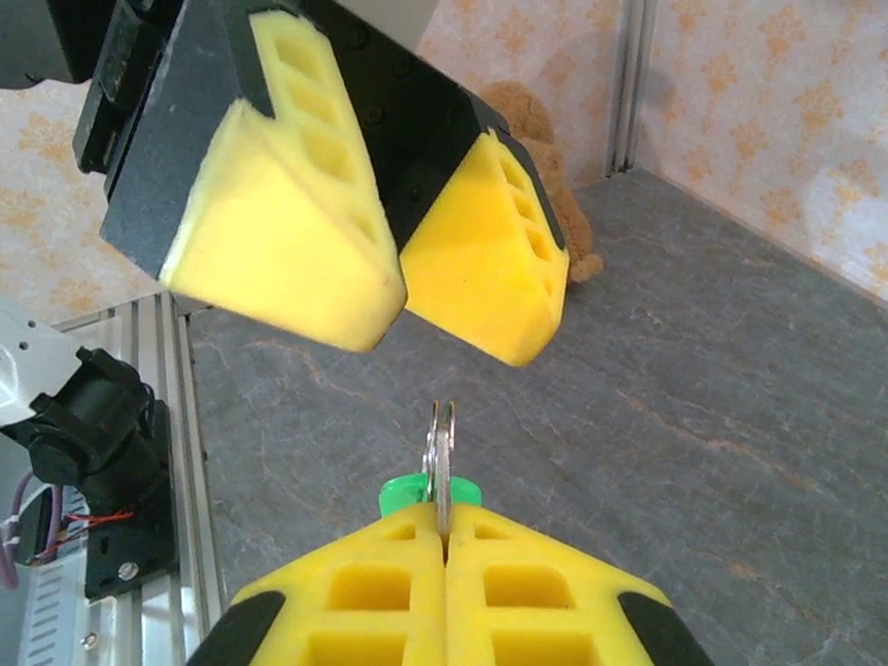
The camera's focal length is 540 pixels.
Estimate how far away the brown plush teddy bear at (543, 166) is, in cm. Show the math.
Physical span: about 22.5 cm
Edges: (503, 82), (596, 274)
Apparent span = sqrt((596 - 503)^2 + (274 - 82)^2) = 213 px
Depth = focal length * physical span / apparent span = 540 * 22.5 / 213 = 57.0 cm
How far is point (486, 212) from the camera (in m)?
0.143
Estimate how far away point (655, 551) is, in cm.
41.3
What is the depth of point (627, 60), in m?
0.798
